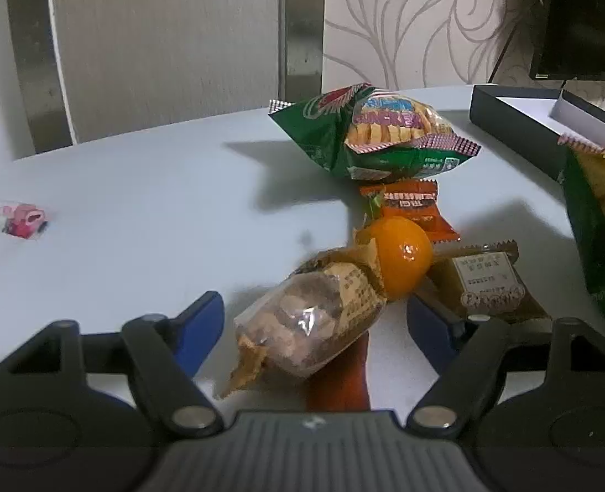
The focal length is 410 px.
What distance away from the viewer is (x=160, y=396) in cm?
6.8

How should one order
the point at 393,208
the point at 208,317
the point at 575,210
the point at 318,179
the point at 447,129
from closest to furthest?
1. the point at 208,317
2. the point at 575,210
3. the point at 393,208
4. the point at 447,129
5. the point at 318,179

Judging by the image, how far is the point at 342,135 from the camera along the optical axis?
0.27 meters

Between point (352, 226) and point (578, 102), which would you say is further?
point (578, 102)

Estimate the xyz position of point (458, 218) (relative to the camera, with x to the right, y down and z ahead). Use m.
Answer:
(0.111, -0.018, 0.276)

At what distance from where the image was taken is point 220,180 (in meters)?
0.31

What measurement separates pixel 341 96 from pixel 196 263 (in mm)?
151

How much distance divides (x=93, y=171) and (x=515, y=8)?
30.83 inches

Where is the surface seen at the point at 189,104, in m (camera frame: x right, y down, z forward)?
(-0.142, -0.173, 0.473)

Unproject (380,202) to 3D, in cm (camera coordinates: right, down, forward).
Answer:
(4.9, -2.7, 25.2)

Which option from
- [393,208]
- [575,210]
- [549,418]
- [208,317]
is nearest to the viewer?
[549,418]

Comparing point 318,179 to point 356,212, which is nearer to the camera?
point 356,212

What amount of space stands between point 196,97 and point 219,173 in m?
0.21

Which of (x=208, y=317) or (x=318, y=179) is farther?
(x=318, y=179)

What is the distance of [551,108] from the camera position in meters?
0.45

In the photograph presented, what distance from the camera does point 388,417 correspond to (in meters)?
0.06

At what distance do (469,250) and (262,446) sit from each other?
18.1 cm

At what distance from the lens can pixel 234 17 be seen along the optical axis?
0.43m

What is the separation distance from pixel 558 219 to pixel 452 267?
0.487ft

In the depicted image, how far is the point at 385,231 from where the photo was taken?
197 mm

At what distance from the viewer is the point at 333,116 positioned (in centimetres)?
27.6

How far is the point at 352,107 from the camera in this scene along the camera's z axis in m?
0.26
